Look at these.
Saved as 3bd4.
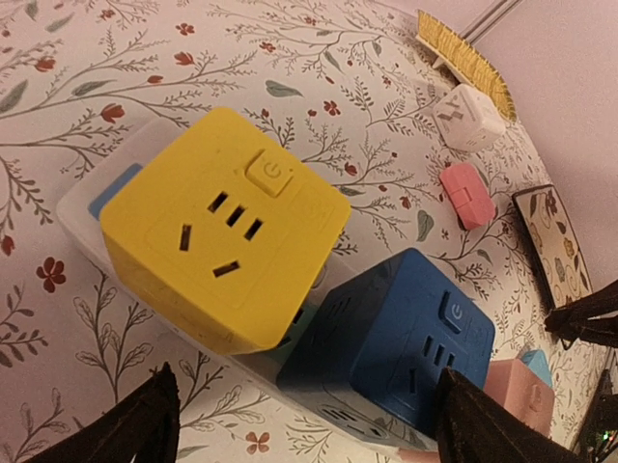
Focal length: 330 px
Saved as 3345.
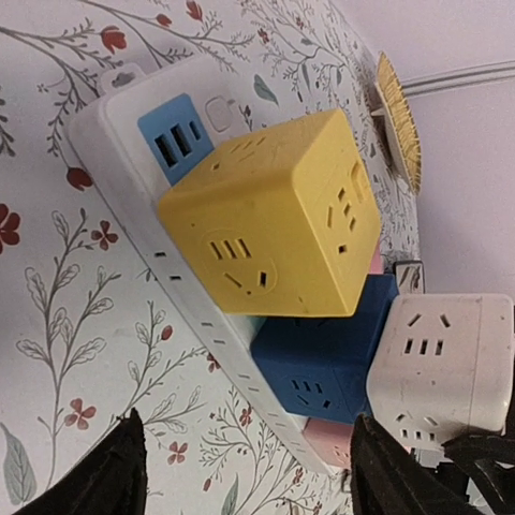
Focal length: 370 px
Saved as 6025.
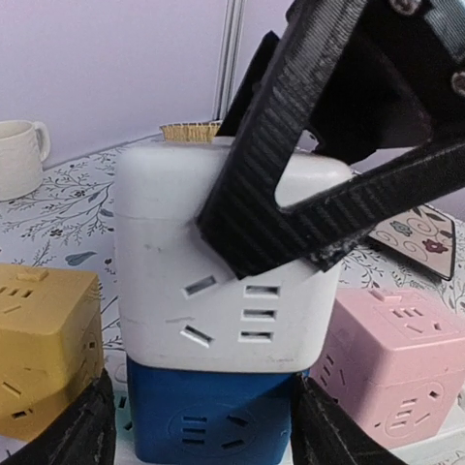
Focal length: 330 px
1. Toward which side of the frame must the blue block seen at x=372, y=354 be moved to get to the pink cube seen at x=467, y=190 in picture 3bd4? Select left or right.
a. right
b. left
a
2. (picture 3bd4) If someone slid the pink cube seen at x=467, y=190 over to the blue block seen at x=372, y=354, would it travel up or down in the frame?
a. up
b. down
b
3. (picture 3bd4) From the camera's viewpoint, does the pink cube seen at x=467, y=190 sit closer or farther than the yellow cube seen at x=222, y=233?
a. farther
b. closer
a
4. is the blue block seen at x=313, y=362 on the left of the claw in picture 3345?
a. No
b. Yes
a
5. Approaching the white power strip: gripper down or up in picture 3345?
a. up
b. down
a
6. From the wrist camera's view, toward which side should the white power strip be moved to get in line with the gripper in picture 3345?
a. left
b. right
b
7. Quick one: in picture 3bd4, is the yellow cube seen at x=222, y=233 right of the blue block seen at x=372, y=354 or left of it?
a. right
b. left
b
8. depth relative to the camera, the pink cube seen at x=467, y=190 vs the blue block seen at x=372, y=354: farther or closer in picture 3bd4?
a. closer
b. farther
b
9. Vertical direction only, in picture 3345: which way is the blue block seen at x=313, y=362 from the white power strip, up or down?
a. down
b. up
a
